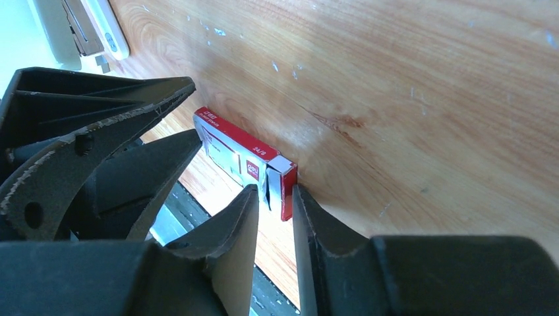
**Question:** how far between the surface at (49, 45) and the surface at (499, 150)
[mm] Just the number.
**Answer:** 267

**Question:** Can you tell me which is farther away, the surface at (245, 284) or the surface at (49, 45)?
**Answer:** surface at (49, 45)

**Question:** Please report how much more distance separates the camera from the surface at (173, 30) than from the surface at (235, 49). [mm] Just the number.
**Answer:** 34

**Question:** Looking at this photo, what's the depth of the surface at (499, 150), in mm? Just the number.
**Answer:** 72

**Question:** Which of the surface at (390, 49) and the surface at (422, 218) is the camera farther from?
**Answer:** surface at (422, 218)

